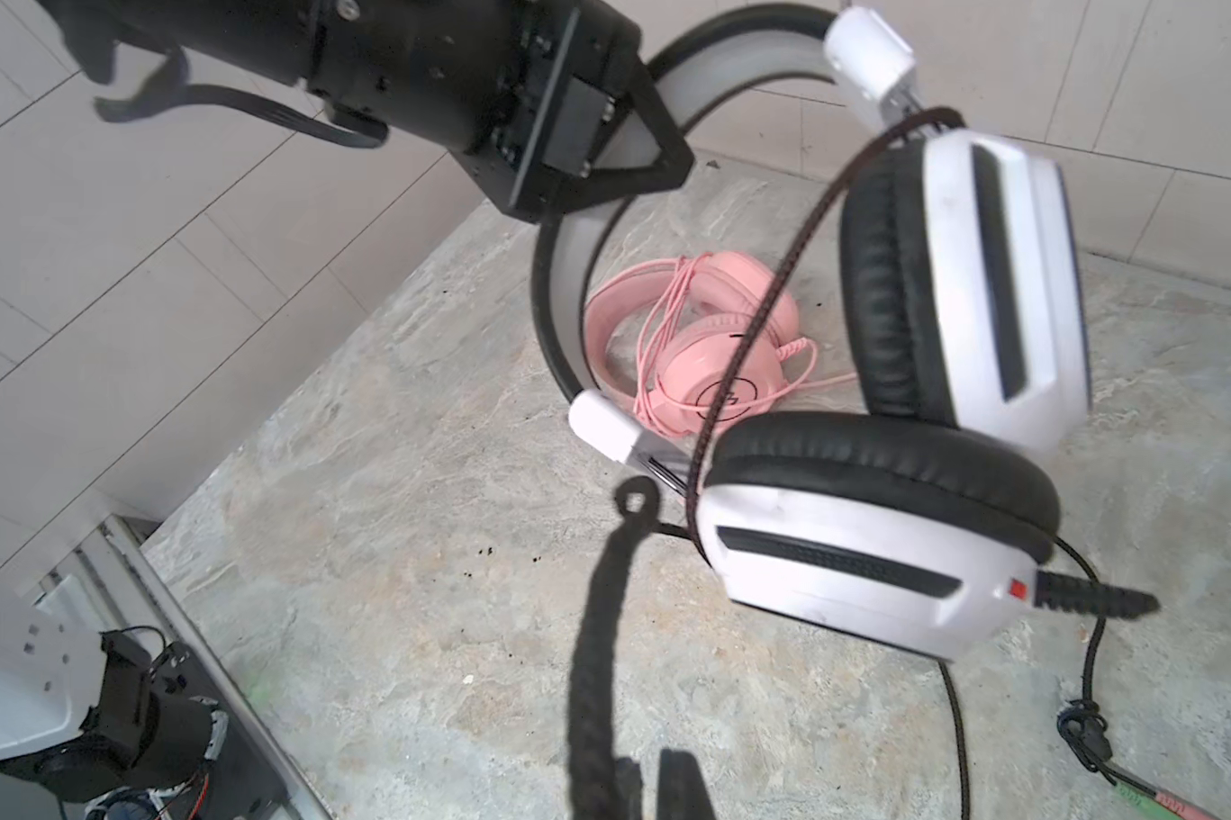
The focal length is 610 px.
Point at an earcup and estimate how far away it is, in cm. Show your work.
Pixel: (884, 277)
Opposite edges: (843, 294), (934, 283)
Size in the image = √((934 − 843)² + (294 − 283)²) = 92 px
Real size ≈ 2.0 cm
Depth = focal length × real size ÷ size in the image = 610 × 2.0 ÷ 92 = 13.3 cm
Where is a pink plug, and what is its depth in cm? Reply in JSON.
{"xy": [1197, 817], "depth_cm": 33.8}
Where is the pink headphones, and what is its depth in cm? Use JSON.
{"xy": [680, 355], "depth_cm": 47.8}
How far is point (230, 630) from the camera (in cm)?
56.4
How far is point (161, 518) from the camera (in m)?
0.714
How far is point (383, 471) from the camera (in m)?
0.617
